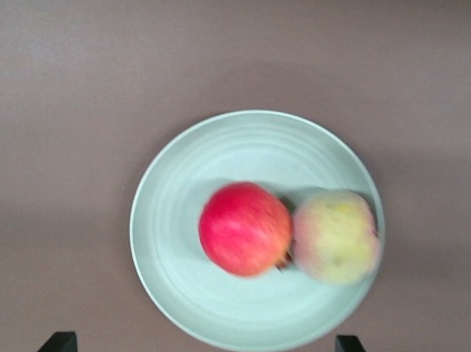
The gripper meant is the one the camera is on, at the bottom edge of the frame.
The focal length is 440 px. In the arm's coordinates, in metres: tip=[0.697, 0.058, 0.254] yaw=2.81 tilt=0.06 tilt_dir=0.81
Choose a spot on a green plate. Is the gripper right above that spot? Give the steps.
Green plate: at (186, 298)
Where the gripper would land: (227, 227)
Gap right in the picture ≈ -0.044 m
Gap up in the picture ≈ -0.090 m
Picture right, in the arm's axes = (cos(yaw), sin(yaw)) = (cos(2.81), sin(2.81)) = (-0.946, 0.326)
Picture up, in the arm's axes = (-sin(yaw), cos(yaw)) = (-0.326, -0.946)
Move = gap right × picture right + gap up × picture up = -0.044 × (-0.946, 0.326) + (-0.090) × (-0.326, -0.946) = (0.071, 0.071) m
New position = tip + move = (0.697, 0.058) + (0.071, 0.071) = (0.768, 0.129) m
Length of the move = √(0.071² + 0.071²) = 0.100 m
Lined up (within 0.02 m)? 0.100 ≥ 0.02, so no
